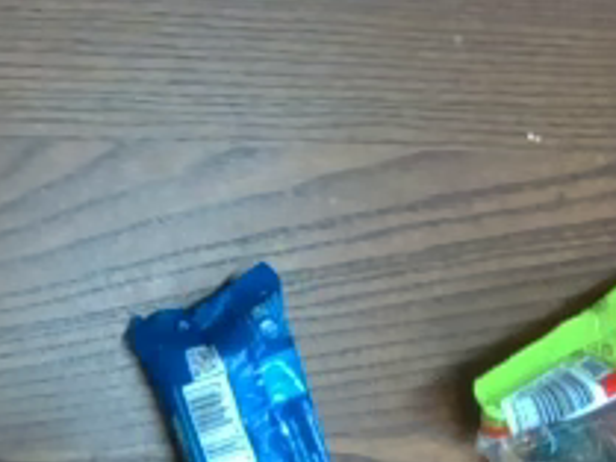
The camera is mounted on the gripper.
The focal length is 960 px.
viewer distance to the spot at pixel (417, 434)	402 mm
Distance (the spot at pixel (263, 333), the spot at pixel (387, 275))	74 mm
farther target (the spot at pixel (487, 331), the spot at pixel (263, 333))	the spot at pixel (487, 331)
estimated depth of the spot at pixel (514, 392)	379 mm
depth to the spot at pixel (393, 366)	403 mm
